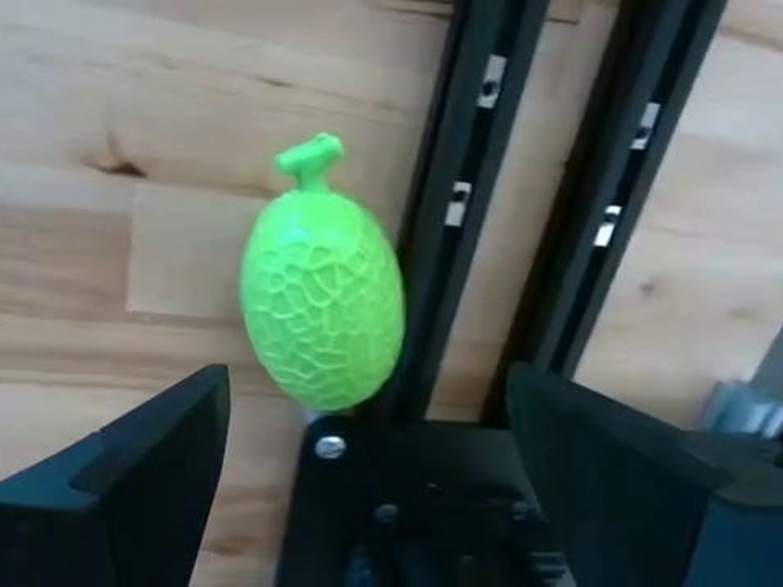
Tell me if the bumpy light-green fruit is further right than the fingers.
No.
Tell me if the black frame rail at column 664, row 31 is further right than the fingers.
Yes.
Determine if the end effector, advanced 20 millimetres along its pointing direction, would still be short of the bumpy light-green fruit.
Yes.
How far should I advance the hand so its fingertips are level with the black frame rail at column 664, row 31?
~79 millimetres.
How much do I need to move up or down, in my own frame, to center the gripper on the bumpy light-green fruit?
Up by 9 millimetres.
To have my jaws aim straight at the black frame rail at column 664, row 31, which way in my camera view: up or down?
Up.
